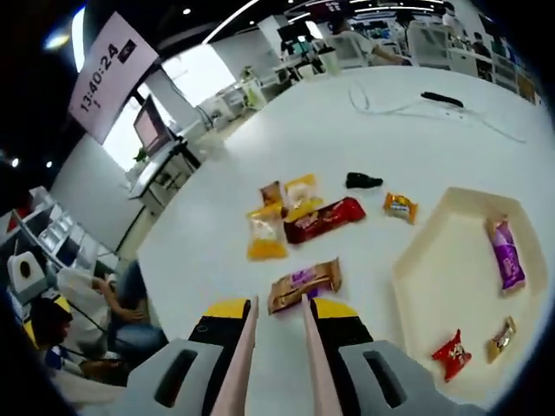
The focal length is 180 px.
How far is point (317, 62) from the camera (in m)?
2.784
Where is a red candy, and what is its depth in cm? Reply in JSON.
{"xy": [334, 216], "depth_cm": 20.1}
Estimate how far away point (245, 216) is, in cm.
29.2
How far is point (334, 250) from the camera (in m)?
0.190
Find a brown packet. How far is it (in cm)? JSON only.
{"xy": [324, 275], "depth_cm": 15.7}
